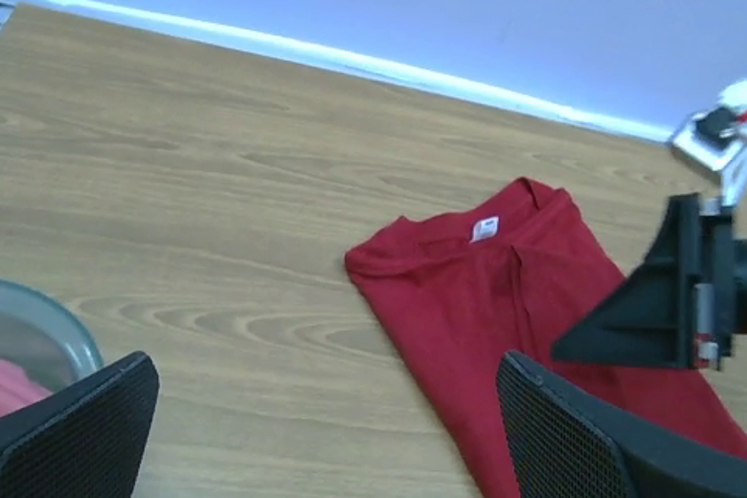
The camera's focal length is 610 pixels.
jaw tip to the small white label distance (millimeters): 390
